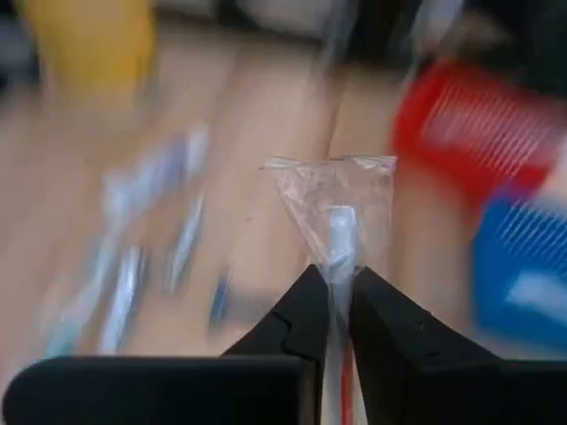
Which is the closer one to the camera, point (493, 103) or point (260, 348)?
point (260, 348)

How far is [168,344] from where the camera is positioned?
280 mm

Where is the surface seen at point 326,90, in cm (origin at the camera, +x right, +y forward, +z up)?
(5.6, 48.5, 15.6)

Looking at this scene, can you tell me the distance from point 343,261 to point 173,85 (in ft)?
1.41

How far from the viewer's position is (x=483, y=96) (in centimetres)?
40.2

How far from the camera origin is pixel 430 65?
512 millimetres

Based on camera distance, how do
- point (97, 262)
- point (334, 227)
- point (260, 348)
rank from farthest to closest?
point (97, 262)
point (334, 227)
point (260, 348)

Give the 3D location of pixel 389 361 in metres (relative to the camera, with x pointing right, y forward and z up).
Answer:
(0.019, 0.066, -0.027)

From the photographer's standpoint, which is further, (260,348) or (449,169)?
(449,169)

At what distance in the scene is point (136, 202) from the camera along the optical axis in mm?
356

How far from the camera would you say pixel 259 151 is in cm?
40.9

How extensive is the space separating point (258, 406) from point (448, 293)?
0.32 m

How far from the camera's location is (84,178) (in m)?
0.37

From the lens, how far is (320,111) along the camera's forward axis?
45.9 centimetres

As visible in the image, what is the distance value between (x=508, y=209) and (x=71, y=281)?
0.36 meters

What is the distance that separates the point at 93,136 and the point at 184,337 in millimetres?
245

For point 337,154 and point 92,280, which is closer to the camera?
point 92,280

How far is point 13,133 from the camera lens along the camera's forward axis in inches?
15.85

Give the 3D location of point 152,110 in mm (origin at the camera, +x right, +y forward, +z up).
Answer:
(-143, 430, 113)

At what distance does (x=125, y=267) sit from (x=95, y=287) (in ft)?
0.09

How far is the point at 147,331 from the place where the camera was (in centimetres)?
28.5

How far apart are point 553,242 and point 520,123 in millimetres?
136

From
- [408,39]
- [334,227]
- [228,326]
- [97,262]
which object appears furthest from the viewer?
[408,39]
